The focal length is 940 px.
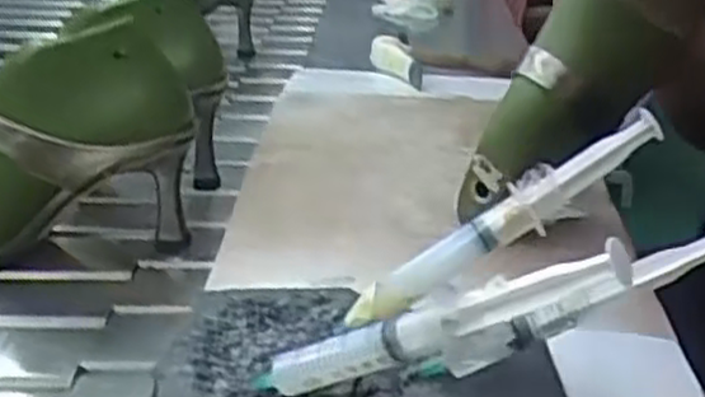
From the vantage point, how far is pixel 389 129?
29.17 inches

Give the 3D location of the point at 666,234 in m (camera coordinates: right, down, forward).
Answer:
(0.316, 0.035, 0.917)

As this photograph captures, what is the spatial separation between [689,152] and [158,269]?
47.7 cm

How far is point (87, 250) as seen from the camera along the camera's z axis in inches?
28.11

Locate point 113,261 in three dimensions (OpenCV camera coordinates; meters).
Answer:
(-0.169, 0.046, 0.706)

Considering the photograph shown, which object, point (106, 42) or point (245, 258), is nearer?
point (245, 258)

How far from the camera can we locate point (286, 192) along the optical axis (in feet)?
2.167

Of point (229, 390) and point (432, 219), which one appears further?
point (432, 219)

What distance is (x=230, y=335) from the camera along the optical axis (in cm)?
41.1

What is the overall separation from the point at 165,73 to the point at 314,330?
29.2 centimetres

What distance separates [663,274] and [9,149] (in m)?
0.430

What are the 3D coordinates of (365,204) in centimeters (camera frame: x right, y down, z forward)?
(0.9, 0.4, 63.5)

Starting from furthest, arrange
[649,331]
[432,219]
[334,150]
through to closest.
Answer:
[334,150], [432,219], [649,331]

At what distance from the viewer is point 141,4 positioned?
74.7 cm

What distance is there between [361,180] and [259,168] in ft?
0.252

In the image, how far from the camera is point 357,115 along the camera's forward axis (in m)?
0.792

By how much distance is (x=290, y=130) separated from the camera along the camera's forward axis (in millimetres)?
775

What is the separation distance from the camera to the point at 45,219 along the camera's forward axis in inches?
27.57

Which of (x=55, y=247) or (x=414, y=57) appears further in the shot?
(x=414, y=57)

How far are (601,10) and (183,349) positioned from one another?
0.303 meters

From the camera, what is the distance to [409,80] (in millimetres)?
885

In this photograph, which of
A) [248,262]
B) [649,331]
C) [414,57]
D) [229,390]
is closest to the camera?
[229,390]
